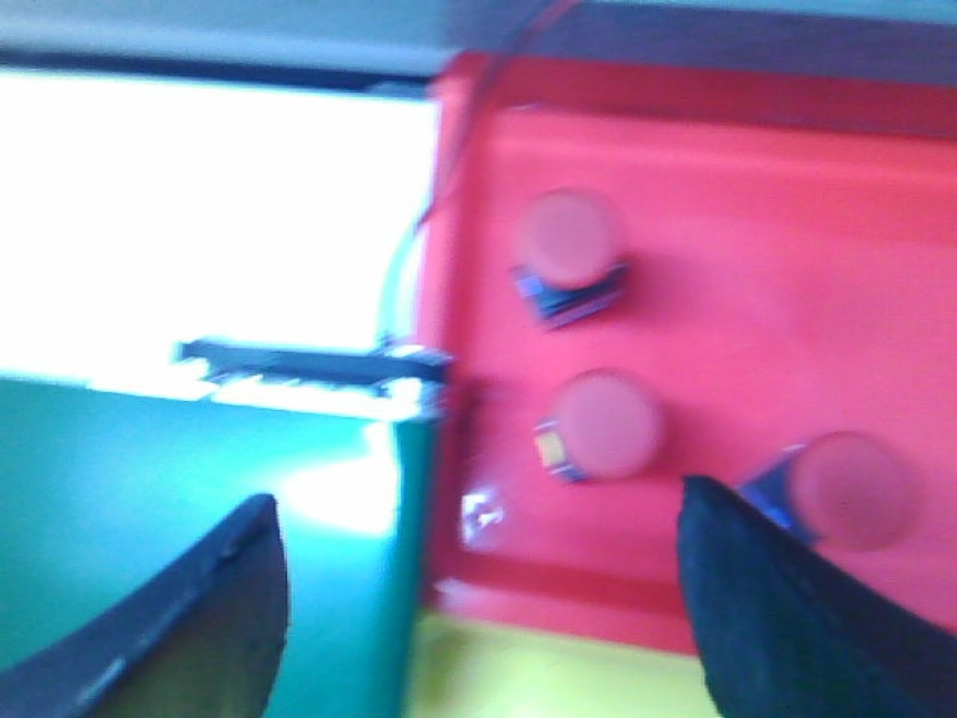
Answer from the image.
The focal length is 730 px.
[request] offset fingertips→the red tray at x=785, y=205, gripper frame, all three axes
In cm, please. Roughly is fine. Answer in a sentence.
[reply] In gripper coordinates, the offset from the fingertips to the red tray is 14 cm right, 1 cm up and 24 cm forward.
